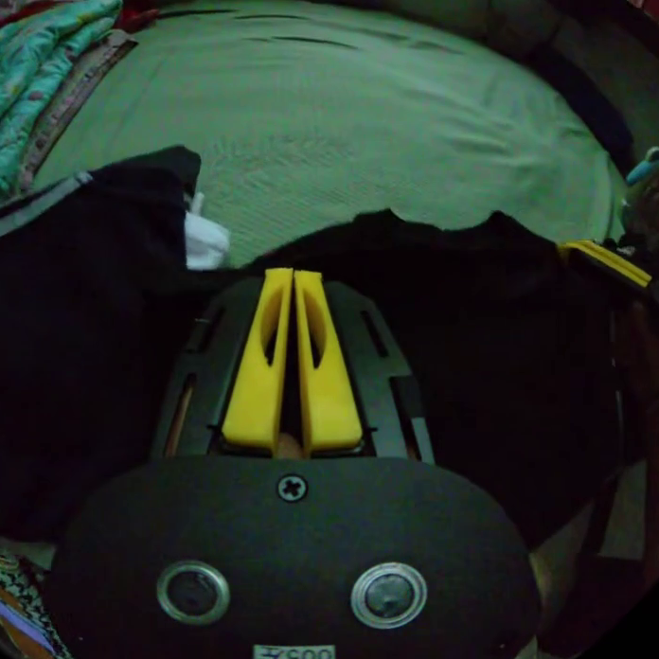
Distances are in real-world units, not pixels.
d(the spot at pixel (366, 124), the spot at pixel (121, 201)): 41.7 centimeters
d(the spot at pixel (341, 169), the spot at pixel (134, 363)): 35.6 centimeters
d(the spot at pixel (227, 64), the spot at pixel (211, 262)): 56.4 centimeters
